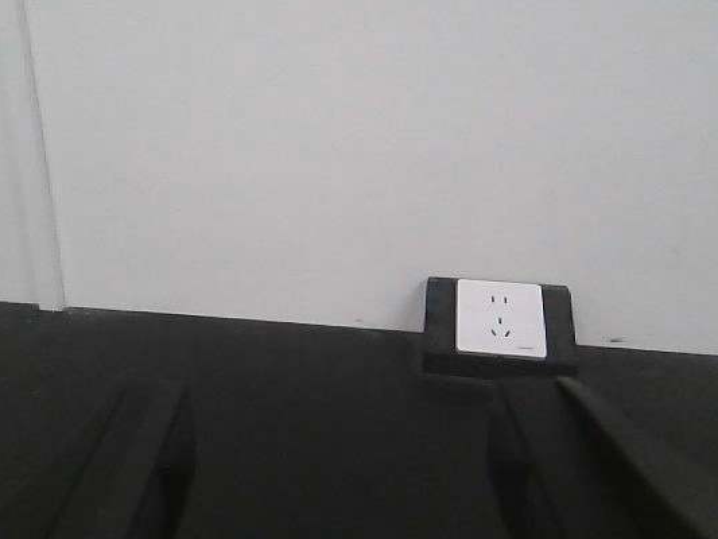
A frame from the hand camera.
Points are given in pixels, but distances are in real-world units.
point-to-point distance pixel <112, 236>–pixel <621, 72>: 566 mm
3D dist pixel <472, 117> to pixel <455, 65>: 54 mm
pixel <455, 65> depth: 649 mm
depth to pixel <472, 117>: 665 mm
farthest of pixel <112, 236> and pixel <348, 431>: pixel <112, 236>
